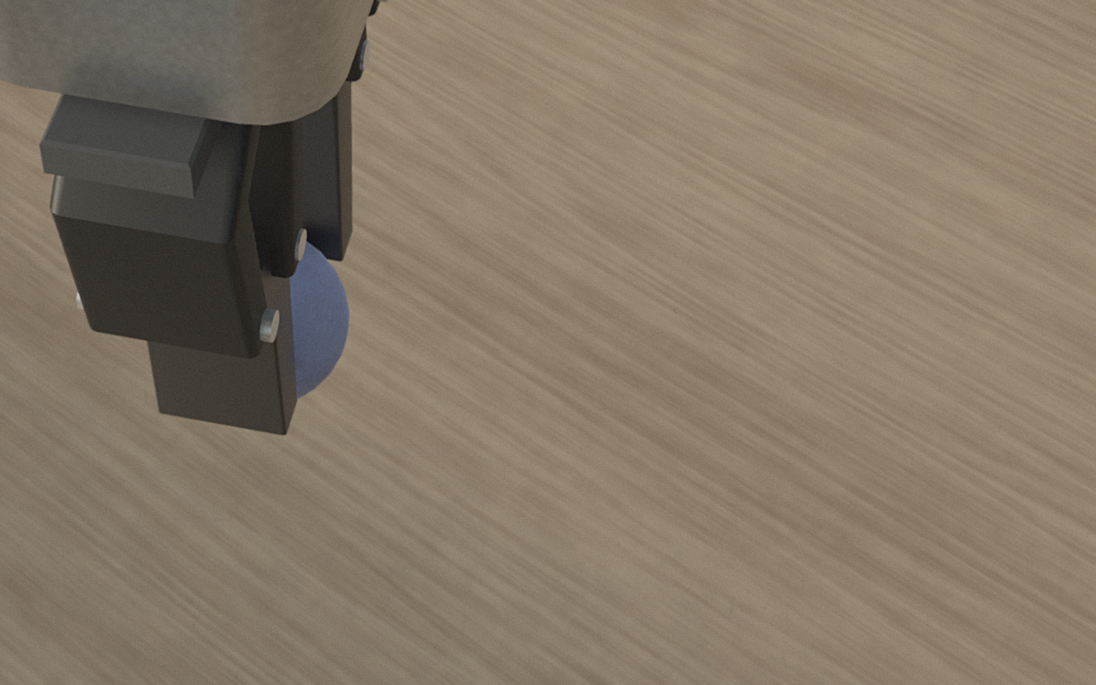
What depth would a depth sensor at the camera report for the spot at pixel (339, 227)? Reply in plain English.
Approximately 0.402 m.

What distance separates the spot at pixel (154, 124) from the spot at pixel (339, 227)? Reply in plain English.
About 0.099 m.

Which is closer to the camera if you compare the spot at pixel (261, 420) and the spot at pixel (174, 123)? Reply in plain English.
The spot at pixel (174, 123).

